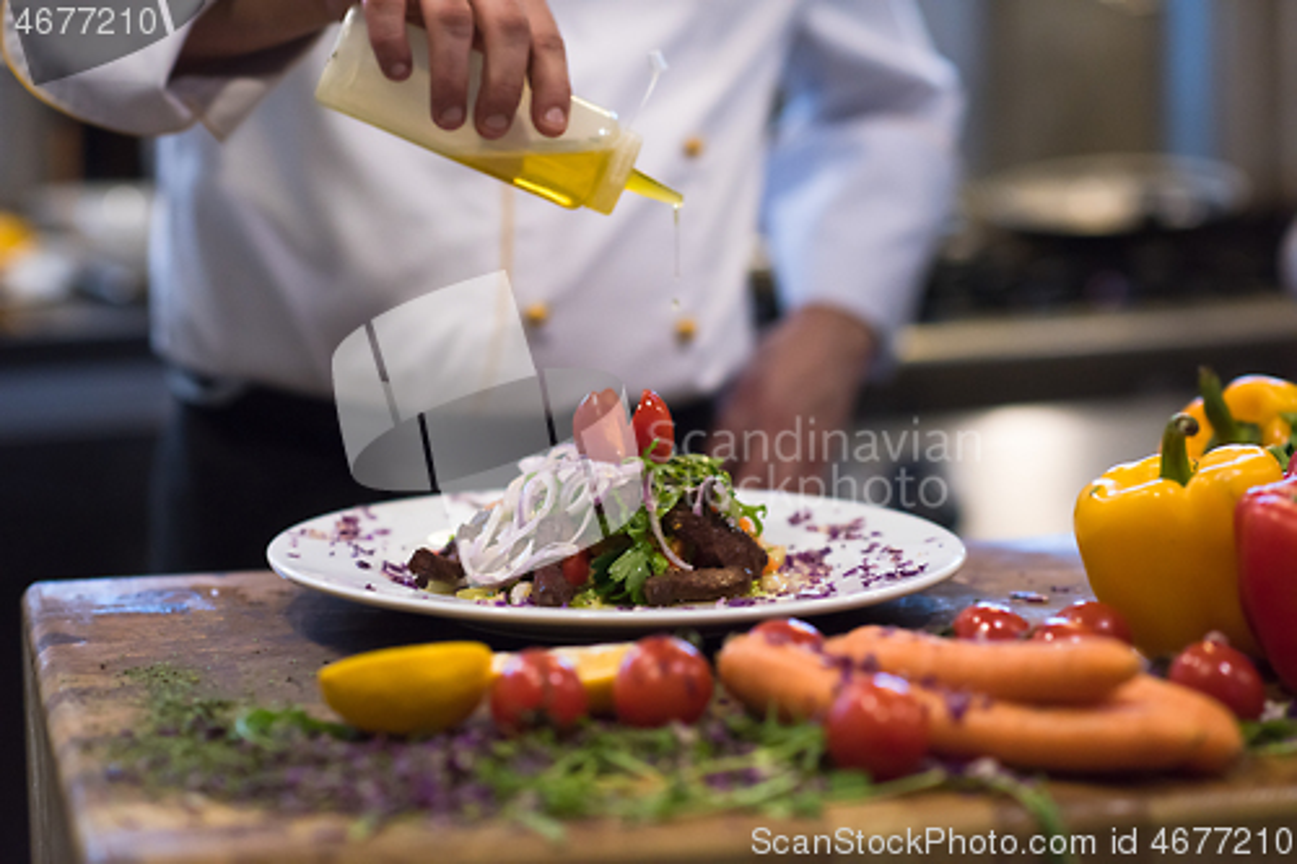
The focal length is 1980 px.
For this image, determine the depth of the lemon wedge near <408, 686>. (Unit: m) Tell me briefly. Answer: I'd say 0.670m.
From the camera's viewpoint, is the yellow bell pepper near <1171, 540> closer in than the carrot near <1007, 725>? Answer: Nope.
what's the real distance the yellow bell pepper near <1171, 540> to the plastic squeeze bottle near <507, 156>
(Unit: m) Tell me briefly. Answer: It's about 0.320m.
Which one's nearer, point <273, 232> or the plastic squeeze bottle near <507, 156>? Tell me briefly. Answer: The plastic squeeze bottle near <507, 156>, it seems.
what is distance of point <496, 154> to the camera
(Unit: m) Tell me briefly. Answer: The depth is 0.852m.
